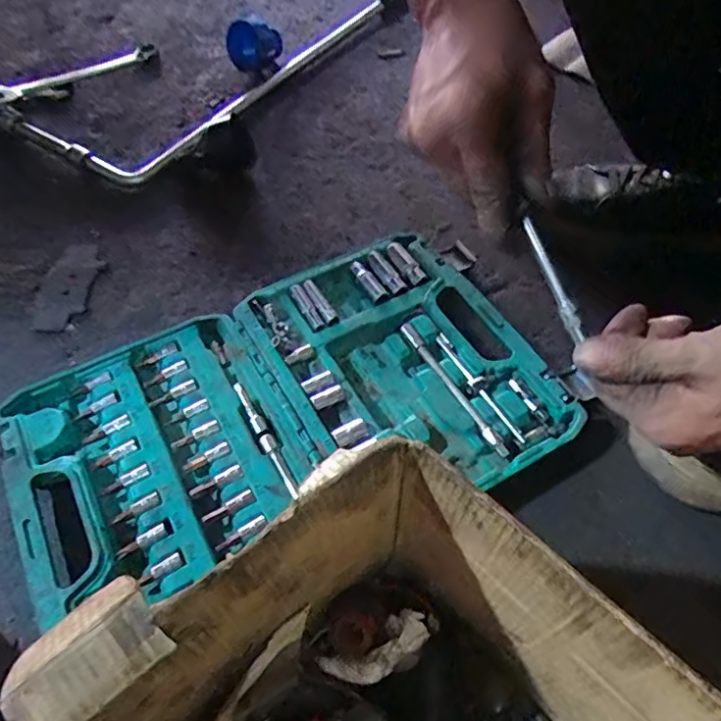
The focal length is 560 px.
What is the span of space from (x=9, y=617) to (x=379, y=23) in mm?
864

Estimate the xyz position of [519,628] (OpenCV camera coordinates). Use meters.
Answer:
(0.074, 0.125, 0.258)

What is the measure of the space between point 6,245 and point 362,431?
1.423 feet

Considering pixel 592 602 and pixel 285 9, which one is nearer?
pixel 592 602

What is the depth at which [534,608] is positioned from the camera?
0.757 feet

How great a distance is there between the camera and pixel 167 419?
432 millimetres

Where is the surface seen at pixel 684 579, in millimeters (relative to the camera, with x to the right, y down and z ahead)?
(225, 152, 382)

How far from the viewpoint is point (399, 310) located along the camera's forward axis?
1.608ft

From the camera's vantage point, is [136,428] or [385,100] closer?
[136,428]

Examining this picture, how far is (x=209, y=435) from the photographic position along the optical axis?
0.420 meters

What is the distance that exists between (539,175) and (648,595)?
29.0 centimetres

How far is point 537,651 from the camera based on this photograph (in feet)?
0.852

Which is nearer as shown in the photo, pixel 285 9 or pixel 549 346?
pixel 549 346

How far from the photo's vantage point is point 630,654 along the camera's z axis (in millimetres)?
193

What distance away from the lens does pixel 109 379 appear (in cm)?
45.0

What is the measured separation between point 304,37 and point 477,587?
80.7 cm

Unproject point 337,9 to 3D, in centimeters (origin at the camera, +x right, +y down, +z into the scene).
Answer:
(-3.5, -55.0, 90.5)

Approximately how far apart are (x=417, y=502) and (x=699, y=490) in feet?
0.818

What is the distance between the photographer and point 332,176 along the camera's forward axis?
0.652 m

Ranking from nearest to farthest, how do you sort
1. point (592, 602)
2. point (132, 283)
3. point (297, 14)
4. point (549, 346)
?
point (592, 602), point (549, 346), point (132, 283), point (297, 14)

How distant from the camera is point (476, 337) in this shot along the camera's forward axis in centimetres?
46.8

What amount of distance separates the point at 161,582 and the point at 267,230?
369mm

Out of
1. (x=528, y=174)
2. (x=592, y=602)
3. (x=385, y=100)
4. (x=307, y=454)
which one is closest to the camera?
(x=592, y=602)
